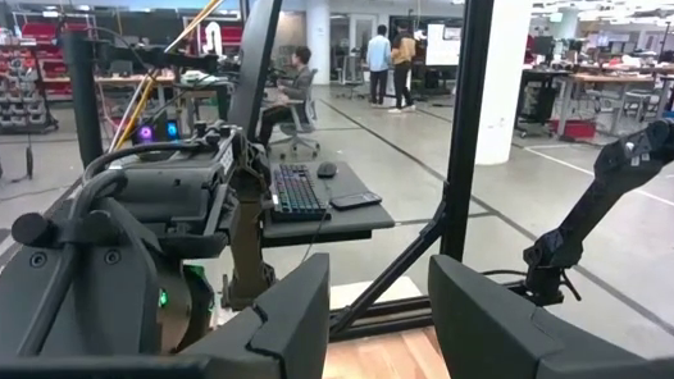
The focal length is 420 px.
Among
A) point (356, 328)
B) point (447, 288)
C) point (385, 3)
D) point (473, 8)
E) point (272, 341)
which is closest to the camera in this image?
point (272, 341)

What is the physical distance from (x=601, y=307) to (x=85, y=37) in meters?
2.611

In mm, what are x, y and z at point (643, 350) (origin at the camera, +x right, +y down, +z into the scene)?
(1477, 775, 1937)

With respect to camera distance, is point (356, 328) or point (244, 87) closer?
point (356, 328)

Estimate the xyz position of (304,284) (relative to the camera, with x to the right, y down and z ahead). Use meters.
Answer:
(-0.007, 0.020, 0.084)

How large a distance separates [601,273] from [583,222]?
88.43 inches

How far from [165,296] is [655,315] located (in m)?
2.764

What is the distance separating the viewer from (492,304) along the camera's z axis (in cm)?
7.4

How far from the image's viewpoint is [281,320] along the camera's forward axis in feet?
0.223

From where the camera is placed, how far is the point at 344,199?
1.223 meters

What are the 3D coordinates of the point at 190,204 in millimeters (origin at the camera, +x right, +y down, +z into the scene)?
(-86, 9, 246)

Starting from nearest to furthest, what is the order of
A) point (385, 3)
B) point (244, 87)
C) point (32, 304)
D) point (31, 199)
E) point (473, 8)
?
point (32, 304) → point (473, 8) → point (244, 87) → point (31, 199) → point (385, 3)

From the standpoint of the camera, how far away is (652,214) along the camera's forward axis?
340.6 centimetres

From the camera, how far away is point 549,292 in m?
0.854

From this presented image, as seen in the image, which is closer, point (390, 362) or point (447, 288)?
point (447, 288)

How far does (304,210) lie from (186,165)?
0.839 meters

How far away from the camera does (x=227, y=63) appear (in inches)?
45.21

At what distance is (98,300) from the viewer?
0.157 m

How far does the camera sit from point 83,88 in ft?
3.041

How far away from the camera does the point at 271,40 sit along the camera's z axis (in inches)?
34.00

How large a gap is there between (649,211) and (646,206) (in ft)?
0.452

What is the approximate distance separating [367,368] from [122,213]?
2.017ft

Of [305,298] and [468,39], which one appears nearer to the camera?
[305,298]
